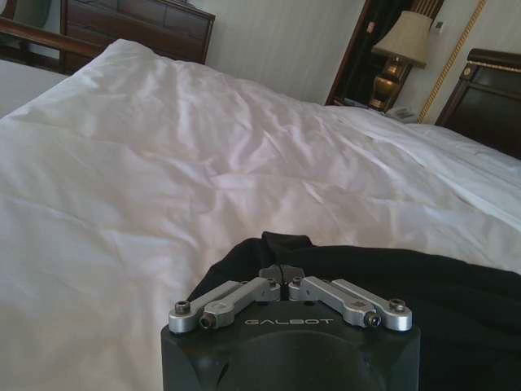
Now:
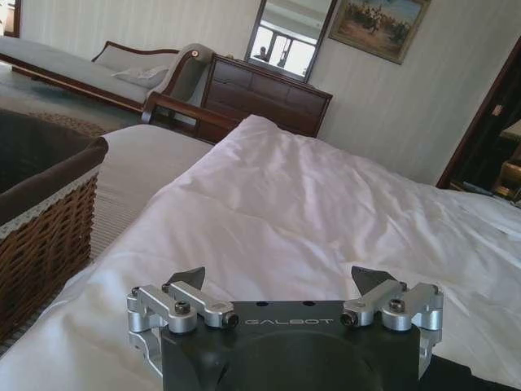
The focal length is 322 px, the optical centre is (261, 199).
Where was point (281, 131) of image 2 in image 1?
[157, 57]
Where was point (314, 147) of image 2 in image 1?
[194, 72]
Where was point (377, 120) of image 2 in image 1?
[264, 42]
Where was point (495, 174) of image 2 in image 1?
[371, 89]
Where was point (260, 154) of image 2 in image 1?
[127, 80]
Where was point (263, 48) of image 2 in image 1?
out of view
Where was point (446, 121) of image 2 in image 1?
[328, 40]
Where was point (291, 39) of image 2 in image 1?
out of view
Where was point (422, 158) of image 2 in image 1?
[310, 79]
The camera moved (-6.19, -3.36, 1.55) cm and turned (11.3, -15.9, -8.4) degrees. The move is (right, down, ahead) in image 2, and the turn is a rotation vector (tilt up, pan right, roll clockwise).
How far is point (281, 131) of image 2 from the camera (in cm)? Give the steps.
In image 1: (157, 57)
Lens distortion: small
With the camera's turn undone = (157, 57) rotated by (-11.3, 15.9, 8.4) degrees = (268, 126)
Disparity in x = 268 - 281 = -13 px
Pixels from centre = 268 - 261 = 7 px
Depth = (focal length · move right - pixels from centre · move ahead) / disparity = (322 · (-6.19) - 7 · 1.55) / (-13) = (-1993.18 - 10.85) / (-13) = -2004.03 / (-13) = 154.2 cm
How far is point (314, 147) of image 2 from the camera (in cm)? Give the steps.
In image 1: (194, 72)
Lens distortion: small
With the camera's turn undone = (194, 72) rotated by (-11.3, 15.9, 8.4) degrees = (299, 141)
Disparity in x = 299 - 314 = -15 px
Pixels from centre = 299 - 261 = 38 px
Depth = (focal length · move right - pixels from centre · move ahead) / disparity = (322 · (-6.19) - 38 · 1.55) / (-15) = (-1993.18 - 58.9) / (-15) = -2052.08 / (-15) = 136.8 cm
